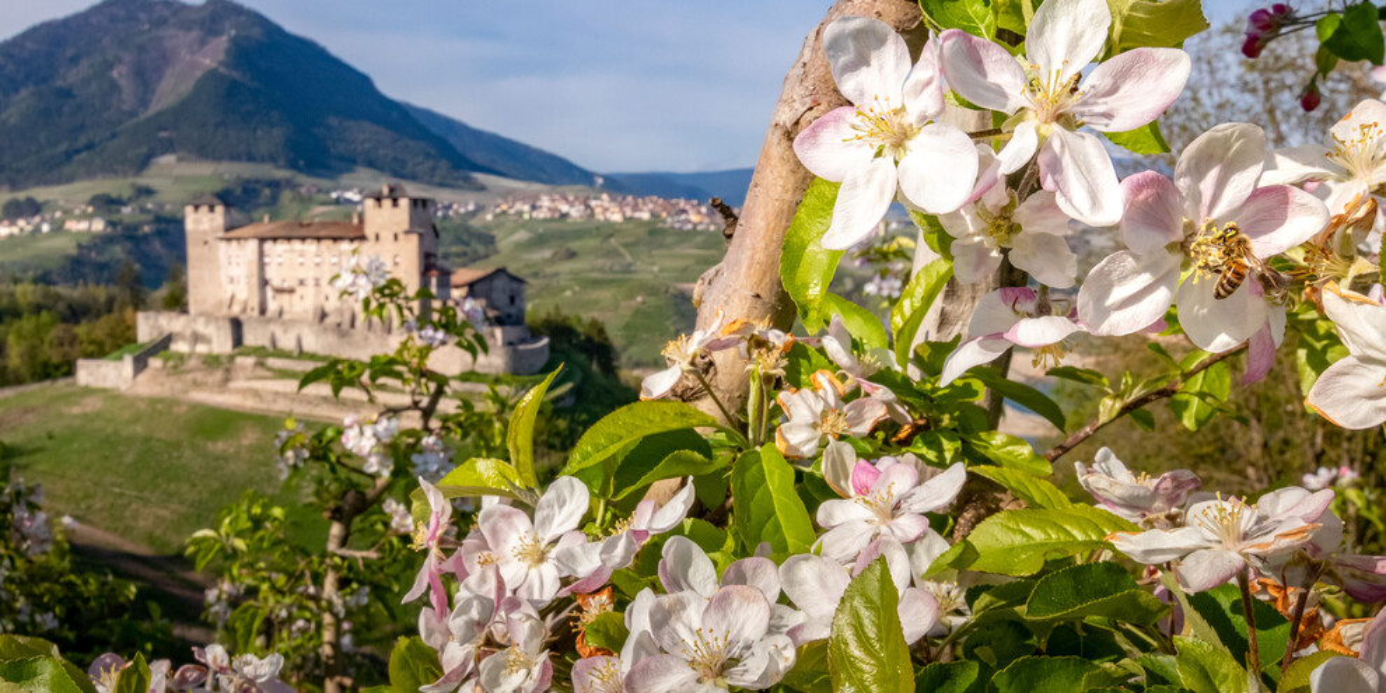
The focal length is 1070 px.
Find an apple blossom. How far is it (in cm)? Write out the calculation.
Pixel: (1193, 241)
Edge pixels: (1106, 333), (1263, 135)
Size in the image = √((1263 - 1106)² + (333 - 135)²) = 253 px
Real size ≈ 5.1 cm
Distance from the camera = focal length × real size / size in the image = 1070 × 5.1 / 253 = 21.6 cm
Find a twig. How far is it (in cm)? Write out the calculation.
Pixel: (1137, 405)
Edge pixels: (1045, 457), (1243, 346)
Size in the image = √((1243 - 1045)² + (457 - 346)²) = 227 px
Real size ≈ 4.8 cm
Distance from the camera = focal length × real size / size in the image = 1070 × 4.8 / 227 = 22.6 cm
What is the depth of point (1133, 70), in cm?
21.6
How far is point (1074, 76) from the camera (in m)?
0.216
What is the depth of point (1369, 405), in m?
0.215
